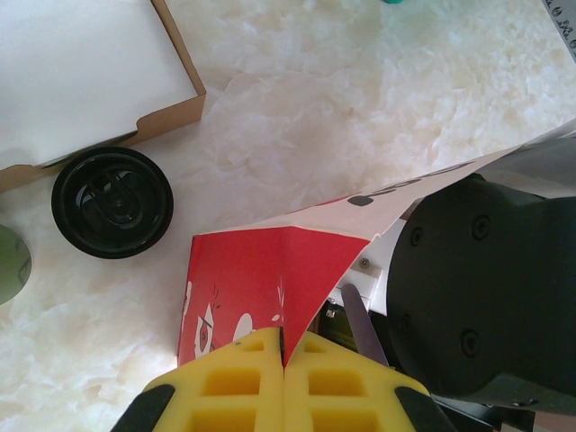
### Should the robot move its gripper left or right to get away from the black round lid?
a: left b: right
b

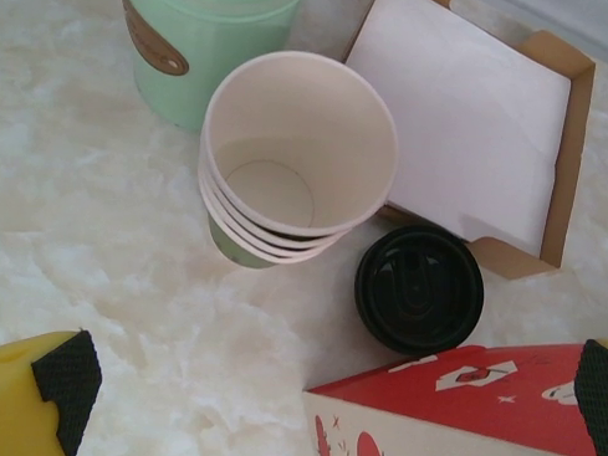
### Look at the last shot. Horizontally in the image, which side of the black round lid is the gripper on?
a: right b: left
b

